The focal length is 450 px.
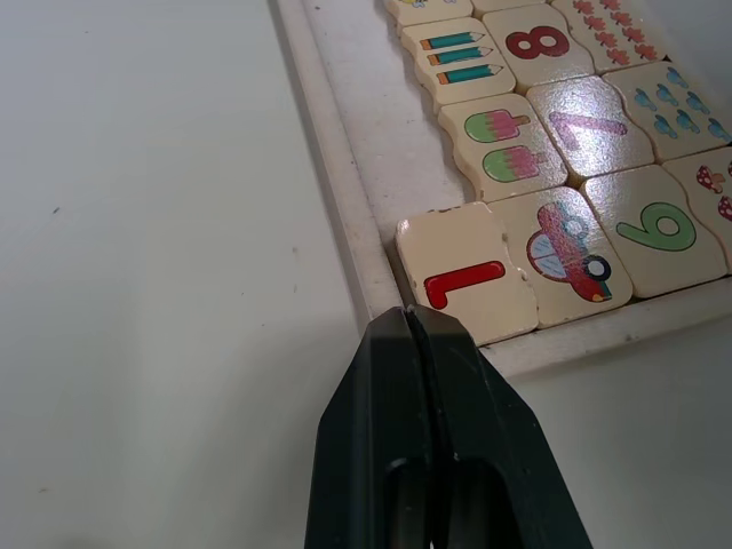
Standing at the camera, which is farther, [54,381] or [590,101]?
[590,101]

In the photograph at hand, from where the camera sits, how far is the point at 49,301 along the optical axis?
0.112m

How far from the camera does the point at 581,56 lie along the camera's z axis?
0.478 feet

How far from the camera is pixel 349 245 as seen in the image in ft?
0.388

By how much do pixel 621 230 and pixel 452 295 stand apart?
51mm

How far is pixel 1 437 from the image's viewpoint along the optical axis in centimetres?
9.9

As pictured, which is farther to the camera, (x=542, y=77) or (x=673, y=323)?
(x=542, y=77)

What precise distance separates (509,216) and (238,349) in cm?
7.7

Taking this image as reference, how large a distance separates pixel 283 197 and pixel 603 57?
11.4cm

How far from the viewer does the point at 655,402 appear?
0.348ft

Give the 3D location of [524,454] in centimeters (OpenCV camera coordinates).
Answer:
(2.1, 2.5, 6.0)

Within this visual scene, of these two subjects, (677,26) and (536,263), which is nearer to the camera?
(536,263)

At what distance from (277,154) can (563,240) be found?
0.083 meters

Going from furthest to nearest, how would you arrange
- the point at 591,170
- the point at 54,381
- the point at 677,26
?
the point at 677,26 > the point at 591,170 > the point at 54,381

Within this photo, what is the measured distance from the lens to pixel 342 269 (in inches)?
4.59

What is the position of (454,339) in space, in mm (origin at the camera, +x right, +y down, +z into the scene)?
(16, 12, 80)

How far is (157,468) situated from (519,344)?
8.7 cm

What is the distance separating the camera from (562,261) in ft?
0.375

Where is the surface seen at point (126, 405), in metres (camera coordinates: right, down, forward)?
(-0.055, 0.031, 0.102)

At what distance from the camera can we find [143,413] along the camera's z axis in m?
0.102

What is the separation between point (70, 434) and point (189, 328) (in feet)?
0.111

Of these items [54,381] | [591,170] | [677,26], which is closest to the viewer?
[54,381]

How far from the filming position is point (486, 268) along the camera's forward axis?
11.2 centimetres
